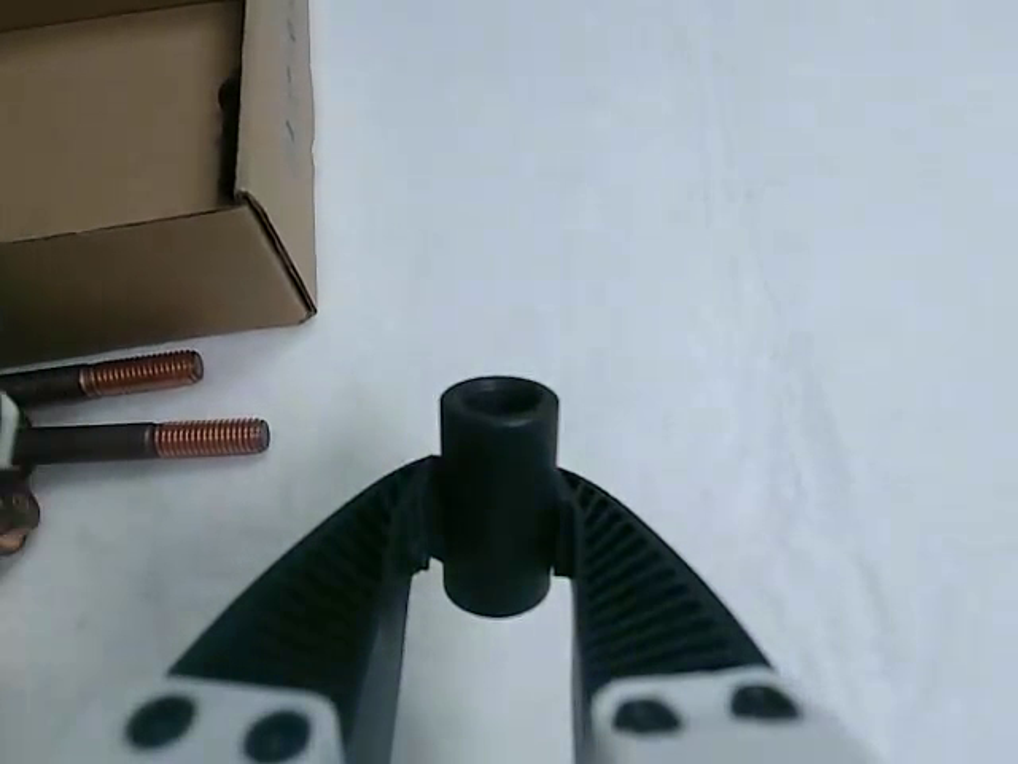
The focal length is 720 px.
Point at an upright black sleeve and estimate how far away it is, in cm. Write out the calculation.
Pixel: (495, 494)
Endpoints: (494, 617), (507, 377)
Size in pixels = sqrt((507 - 494)^2 + (617 - 377)^2) = 240 px
True size ≈ 4.1 cm
Distance from the camera = focal length * true size / size in pixels = 720 * 4.1 / 240 = 12.3 cm
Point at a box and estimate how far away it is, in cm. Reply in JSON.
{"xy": [143, 159], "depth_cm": 23.0}
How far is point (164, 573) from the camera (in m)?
0.179
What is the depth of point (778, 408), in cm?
18.5
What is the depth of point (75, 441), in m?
0.185
